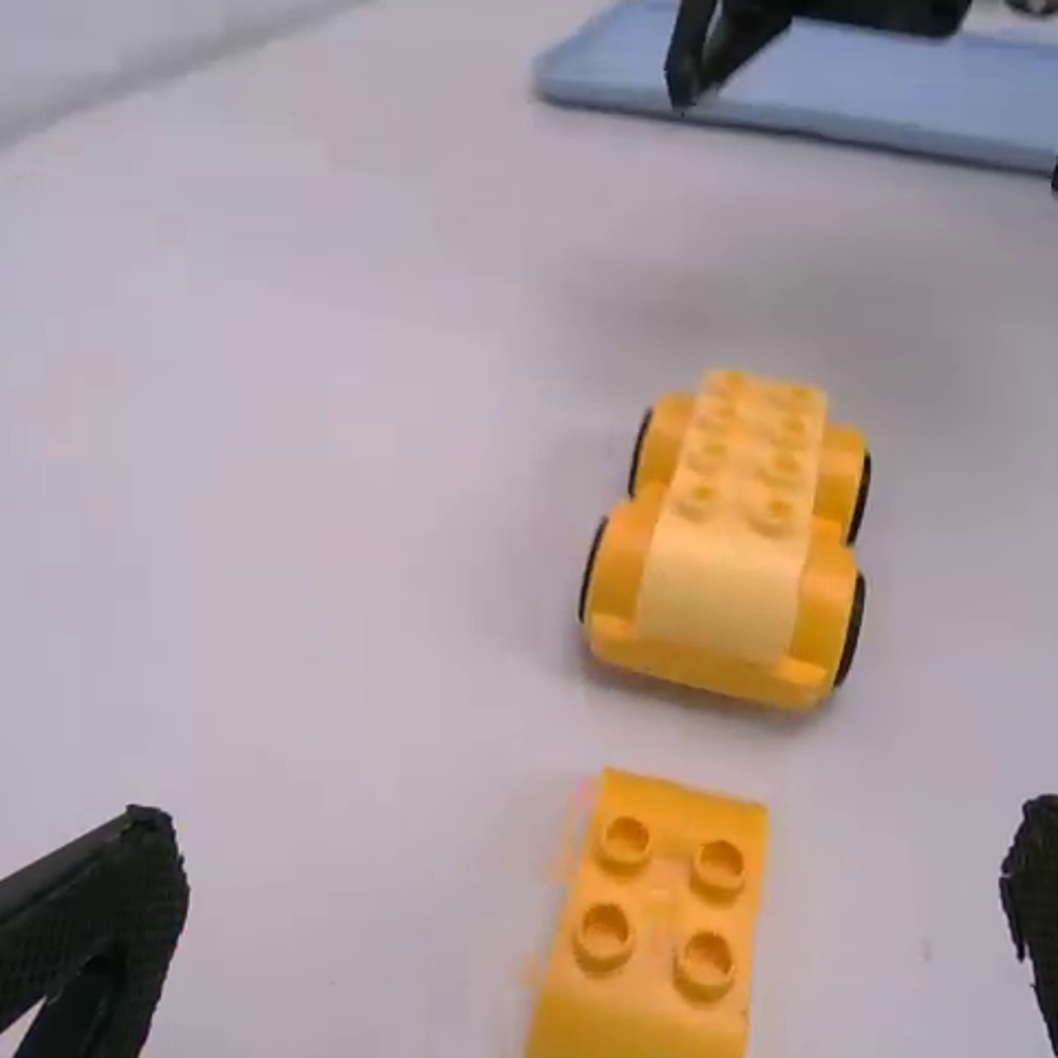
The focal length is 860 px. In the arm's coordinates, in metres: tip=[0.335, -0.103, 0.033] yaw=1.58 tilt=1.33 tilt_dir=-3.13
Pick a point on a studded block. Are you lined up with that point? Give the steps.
Studded block: at (653, 929)
Going straight down, the gripper lands at: (602, 1026)
Offset right in the image ≈ 0.009 m
Offset up in the image ≈ 0.015 m
Image right, in the arm's axes = (cos(yaw), sin(yaw)) = (cos(1.58), sin(1.58)) = (-0.009, 1.000)
Image up, in the arm's axes = (-sin(yaw), cos(yaw)) = (-1.000, -0.009)
Move = offset right × image right + offset up × image up = 0.009 × (-0.009, 1.000) + 0.015 × (-1.000, -0.009) = (-0.015, 0.009) m
Goal = tip + move = (0.335, -0.103) + (-0.015, 0.009) = (0.320, -0.094) m
Length of the move = √((-0.015)² + 0.009²) = 0.017 m
Lined up (within 0.02 m)? 0.017 < 0.02, so yes
